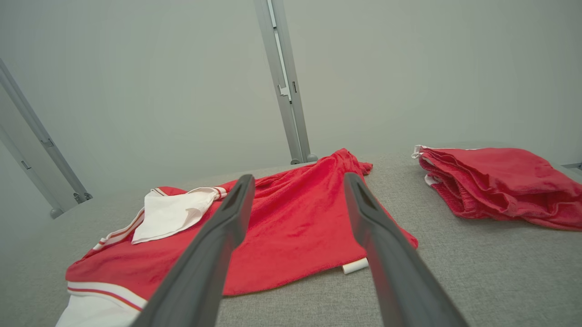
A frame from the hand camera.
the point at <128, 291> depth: 25.1cm
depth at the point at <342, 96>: 62.7cm
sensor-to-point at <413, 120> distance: 62.6cm
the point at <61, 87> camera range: 70.4cm
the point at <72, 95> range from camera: 71.4cm
